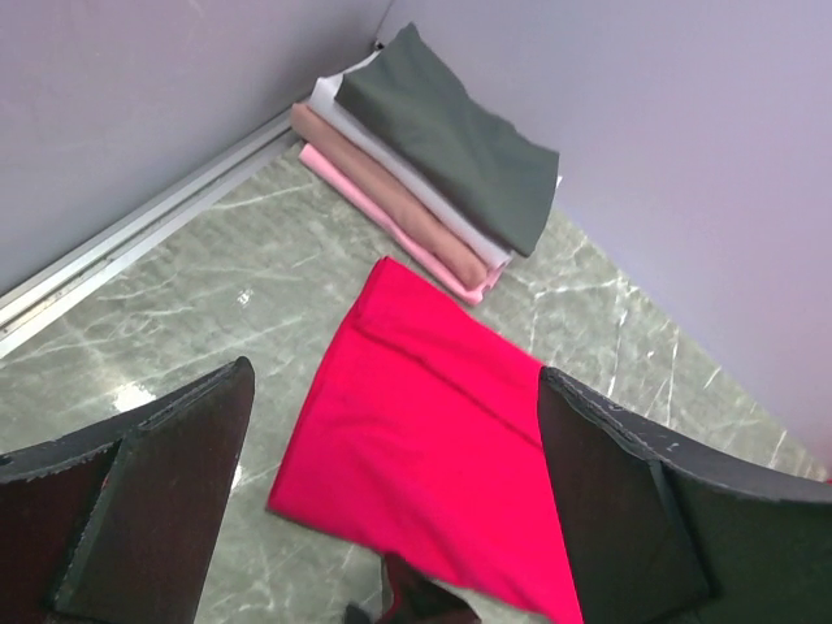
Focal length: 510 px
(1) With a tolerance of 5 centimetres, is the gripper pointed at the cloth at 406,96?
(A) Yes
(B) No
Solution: B
